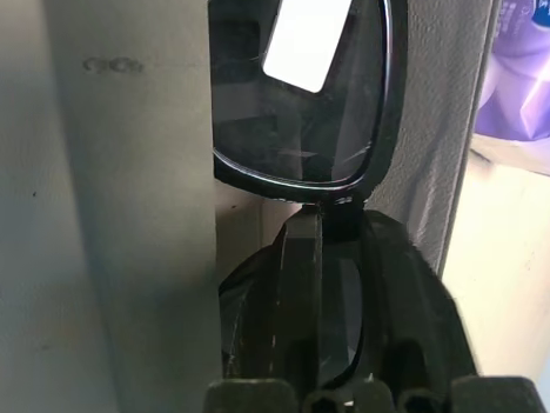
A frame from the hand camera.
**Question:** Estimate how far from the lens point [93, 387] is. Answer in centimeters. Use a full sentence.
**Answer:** The camera is separated from point [93, 387] by 12.7 centimeters.

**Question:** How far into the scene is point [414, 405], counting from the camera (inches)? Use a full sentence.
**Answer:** Seen from the camera, point [414, 405] lies at a depth of 2.5 inches.

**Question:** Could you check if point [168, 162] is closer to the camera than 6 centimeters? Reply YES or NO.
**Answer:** NO

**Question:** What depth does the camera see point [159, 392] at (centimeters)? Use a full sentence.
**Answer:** In this image, the depth of point [159, 392] is roughly 11.4 centimeters.

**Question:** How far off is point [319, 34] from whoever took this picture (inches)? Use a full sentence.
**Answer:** From the viewpoint of this photo, point [319, 34] is 4.0 inches away.

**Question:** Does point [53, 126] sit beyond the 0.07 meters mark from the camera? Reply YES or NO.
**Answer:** YES

